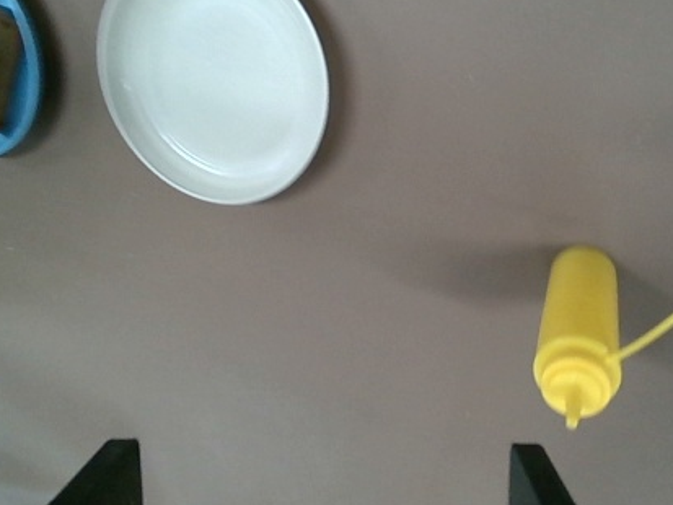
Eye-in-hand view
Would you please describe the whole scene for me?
The camera looks down on a plain greyish surface with a round white plate near the top and a yellow squeeze bottle on the right. Part of a blue dish with something brown in it shows at the left edge. Two dark gripper fingers are visible along the bottom.
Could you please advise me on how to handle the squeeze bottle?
Grip it gently around the body so that nothing is squeezed out of the nozzle.
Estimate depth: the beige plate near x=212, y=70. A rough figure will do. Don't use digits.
Fifty centimetres.
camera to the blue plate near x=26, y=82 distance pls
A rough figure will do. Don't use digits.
Fifty-eight centimetres.
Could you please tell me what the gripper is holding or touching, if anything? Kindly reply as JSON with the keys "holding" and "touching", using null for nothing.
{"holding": null, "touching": null}
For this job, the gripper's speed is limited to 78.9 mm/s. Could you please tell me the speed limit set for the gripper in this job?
The gripper's speed limit is 78.9 mm/s.
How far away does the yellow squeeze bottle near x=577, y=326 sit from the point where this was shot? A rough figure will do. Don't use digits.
Thirty-six centimetres.
